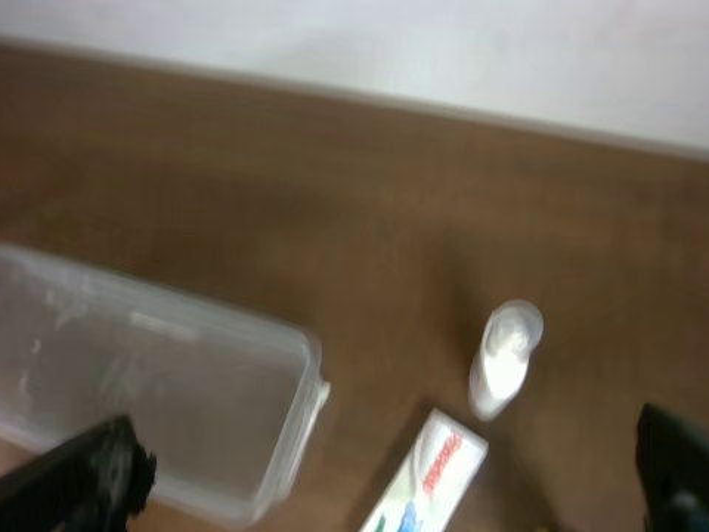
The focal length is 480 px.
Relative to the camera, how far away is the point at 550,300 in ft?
1.467

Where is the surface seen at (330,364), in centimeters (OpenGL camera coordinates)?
(-2.2, -9.1, -44.4)

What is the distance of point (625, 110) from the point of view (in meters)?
0.498

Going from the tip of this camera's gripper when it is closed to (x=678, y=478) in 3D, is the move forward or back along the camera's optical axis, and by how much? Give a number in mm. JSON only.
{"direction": "back", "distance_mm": 18}

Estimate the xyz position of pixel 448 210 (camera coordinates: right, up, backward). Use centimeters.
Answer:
(10.0, 5.9, -50.8)

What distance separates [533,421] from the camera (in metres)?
0.400

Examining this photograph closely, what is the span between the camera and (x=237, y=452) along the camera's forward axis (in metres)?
0.418

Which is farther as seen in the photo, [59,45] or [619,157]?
[59,45]

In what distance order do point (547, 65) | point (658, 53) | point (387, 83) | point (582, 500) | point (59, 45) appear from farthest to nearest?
point (59, 45) > point (387, 83) > point (547, 65) > point (658, 53) > point (582, 500)

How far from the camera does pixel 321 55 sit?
0.568 meters

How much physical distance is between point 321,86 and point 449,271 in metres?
0.305

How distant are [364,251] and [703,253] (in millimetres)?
332

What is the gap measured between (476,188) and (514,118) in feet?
0.362

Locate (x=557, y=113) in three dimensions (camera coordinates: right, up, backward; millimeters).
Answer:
(229, 172, -530)

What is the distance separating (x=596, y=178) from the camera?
506mm

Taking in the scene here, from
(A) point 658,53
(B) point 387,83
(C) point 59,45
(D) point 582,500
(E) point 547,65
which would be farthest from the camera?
(C) point 59,45

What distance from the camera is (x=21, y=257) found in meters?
0.431

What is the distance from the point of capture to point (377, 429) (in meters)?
0.413

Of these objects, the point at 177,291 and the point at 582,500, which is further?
the point at 177,291

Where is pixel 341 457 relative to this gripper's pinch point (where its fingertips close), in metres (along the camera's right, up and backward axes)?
(-0.013, -0.128, -0.312)

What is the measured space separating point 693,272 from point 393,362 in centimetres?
29.9

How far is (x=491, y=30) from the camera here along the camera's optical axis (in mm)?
470

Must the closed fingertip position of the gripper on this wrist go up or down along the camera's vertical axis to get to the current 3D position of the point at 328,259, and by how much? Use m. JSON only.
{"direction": "up", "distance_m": 0.041}

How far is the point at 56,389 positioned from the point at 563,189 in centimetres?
54.8

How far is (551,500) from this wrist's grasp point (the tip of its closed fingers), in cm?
35.1

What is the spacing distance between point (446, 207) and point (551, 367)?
7.57 inches

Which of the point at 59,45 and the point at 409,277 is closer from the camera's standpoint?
the point at 409,277
